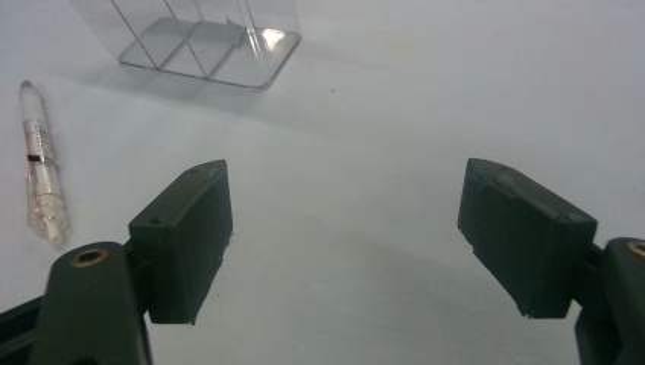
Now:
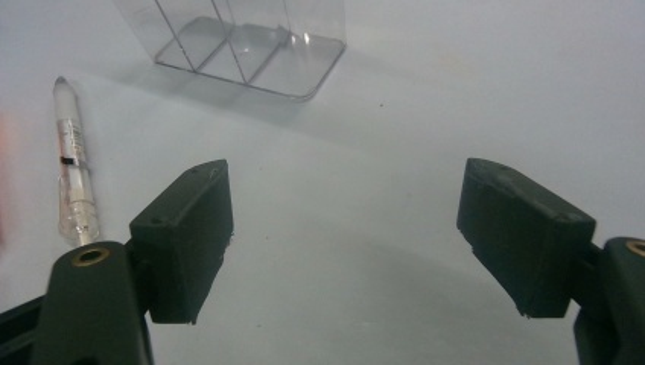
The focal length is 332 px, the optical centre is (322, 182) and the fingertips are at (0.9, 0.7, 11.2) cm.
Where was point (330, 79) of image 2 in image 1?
[286, 69]
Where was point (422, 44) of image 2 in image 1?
[372, 32]
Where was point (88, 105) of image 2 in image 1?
[54, 106]
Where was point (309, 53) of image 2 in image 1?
[266, 47]
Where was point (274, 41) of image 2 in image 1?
[232, 38]
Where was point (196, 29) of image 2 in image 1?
[158, 30]
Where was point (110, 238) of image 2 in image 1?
[79, 229]
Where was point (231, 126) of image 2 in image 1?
[194, 119]
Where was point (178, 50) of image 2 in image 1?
[141, 51]
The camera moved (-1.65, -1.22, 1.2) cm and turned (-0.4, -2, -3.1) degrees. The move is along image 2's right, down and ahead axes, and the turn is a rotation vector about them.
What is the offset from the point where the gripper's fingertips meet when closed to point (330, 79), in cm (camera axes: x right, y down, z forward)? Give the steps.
Same point in image 1: (286, 69)
Lens distortion: small
Without the rotation = (286, 69) rotated by (0.4, 2, 3.1) degrees = (304, 65)
Disparity in x = 304 - 330 = -26 px
Pixels from centre = 304 - 322 = -18 px
Depth = (focal length * move right - pixels from centre * move ahead) / disparity = (332 * (-1.65) - (-18) * 1.2) / (-26) = (-547.8 - (-21.6)) / (-26) = -526.2 / (-26) = 20.2 cm
Right of the camera = (x - centre x) * depth / focal length = (330 - 322) * 20.2 / 332 = 0.5 cm
Down from the camera = (y - centre y) * depth / focal length = (79 - 182) * 20.2 / 332 = -6.3 cm
From the fingertips = (right, down, depth) - fingertips = (0.5, -6.3, 20.2) - (0.9, 0.7, 11.2) = (-0.4, -7.0, 9.0) cm
Is that point where the fingertips would close? no
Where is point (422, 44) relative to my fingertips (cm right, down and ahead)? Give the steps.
Same point in image 1: (372, 32)
Lens distortion: small
Without the rotation = (372, 32) rotated by (0.4, 2, 3.1) degrees = (392, 32)
Disparity in x = 392 - 422 = -30 px
Pixels from centre = 392 - 322 = 70 px
Depth = (focal length * move right - pixels from centre * move ahead) / disparity = (332 * (-1.65) - 70 * 1.2) / (-30) = (-547.8 - 84) / (-30) = -631.8 / (-30) = 21.1 cm
Right of the camera = (x - centre x) * depth / focal length = (422 - 322) * 21.1 / 332 = 6.4 cm
Down from the camera = (y - centre y) * depth / focal length = (44 - 182) * 21.1 / 332 = -8.8 cm
From the fingertips = (right, down, depth) - fingertips = (6.4, -8.8, 21.1) - (0.9, 0.7, 11.2) = (5.5, -9.5, 9.9) cm
Is that point where the fingertips would close? no
